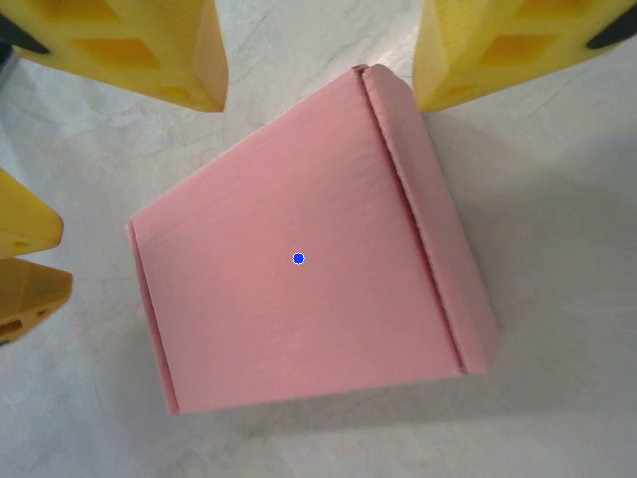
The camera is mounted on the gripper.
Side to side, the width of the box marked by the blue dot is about 99 millimetres.
